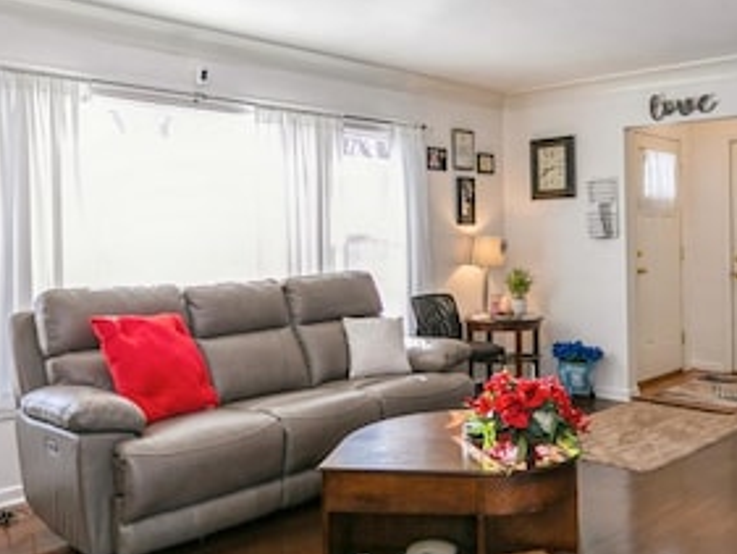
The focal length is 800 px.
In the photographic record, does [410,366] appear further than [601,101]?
No

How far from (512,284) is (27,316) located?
3.63 meters

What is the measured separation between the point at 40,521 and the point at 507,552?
7.22 feet

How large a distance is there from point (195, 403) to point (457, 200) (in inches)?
126

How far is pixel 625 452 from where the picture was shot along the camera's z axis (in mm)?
4657

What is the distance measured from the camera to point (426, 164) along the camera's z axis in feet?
20.1

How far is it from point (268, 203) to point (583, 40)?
2.22 metres

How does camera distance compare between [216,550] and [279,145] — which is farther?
[279,145]

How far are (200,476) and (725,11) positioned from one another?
11.6ft

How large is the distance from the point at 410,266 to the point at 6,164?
283 centimetres

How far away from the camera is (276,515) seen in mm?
3923

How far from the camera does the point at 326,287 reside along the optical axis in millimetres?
4942

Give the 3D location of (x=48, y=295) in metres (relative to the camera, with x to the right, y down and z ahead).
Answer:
(-1.49, 0.08, 3.96)

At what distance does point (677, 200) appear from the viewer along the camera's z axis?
702cm

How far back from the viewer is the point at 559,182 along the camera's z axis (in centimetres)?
644

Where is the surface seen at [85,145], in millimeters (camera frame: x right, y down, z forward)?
(-1500, -712, 4460)

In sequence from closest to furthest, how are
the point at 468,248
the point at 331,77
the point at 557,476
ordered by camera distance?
the point at 557,476, the point at 331,77, the point at 468,248

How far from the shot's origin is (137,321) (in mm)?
4012

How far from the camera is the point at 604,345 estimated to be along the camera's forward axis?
6.24 metres

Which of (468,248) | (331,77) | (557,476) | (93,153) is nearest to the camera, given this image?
(557,476)

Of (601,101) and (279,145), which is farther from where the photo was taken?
(601,101)

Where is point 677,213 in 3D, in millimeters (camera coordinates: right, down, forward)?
(2831, -577, 7012)

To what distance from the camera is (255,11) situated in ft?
14.1
